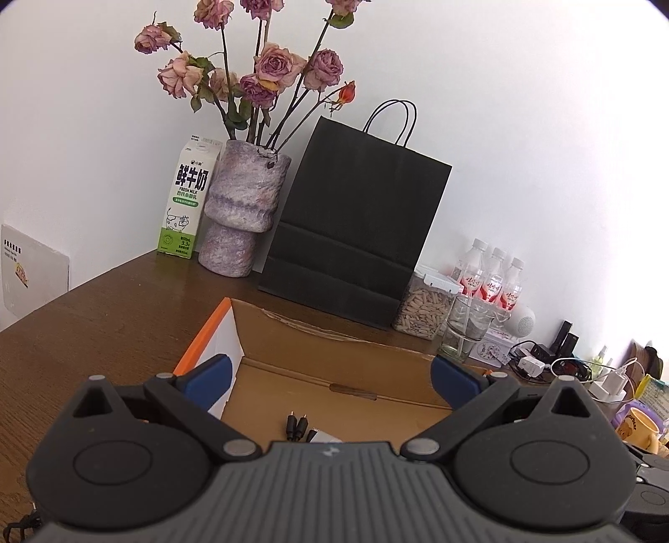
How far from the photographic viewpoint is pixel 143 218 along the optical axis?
24.28 inches

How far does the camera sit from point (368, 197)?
520 millimetres

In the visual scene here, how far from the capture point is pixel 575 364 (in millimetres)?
674

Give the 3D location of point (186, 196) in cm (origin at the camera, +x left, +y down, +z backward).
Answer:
(27.0, -15.3, -52.0)

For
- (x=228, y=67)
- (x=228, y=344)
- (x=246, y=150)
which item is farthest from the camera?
(x=228, y=67)

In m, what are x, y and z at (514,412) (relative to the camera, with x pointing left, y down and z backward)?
(-0.058, 0.043, -0.081)

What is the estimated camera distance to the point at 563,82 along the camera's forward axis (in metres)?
0.54

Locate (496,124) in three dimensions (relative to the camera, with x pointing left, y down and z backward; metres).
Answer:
(-0.377, -0.356, -0.579)

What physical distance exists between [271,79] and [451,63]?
1.444 feet

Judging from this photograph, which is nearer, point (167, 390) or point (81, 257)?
point (167, 390)

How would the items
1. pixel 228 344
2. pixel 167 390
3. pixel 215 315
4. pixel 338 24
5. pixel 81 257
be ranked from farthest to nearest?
pixel 81 257, pixel 338 24, pixel 228 344, pixel 215 315, pixel 167 390

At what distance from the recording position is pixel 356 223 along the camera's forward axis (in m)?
0.53

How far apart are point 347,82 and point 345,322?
0.49 m

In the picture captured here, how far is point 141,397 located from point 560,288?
92.1cm

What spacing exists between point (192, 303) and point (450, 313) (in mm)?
458

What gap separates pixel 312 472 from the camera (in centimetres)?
5.1

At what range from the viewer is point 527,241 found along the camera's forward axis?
656mm

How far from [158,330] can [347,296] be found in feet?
1.09

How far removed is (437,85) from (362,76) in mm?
165

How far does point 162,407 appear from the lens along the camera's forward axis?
0.07 metres

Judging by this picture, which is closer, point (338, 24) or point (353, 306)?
point (338, 24)

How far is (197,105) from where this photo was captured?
41.7 cm

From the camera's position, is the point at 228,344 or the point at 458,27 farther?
the point at 458,27
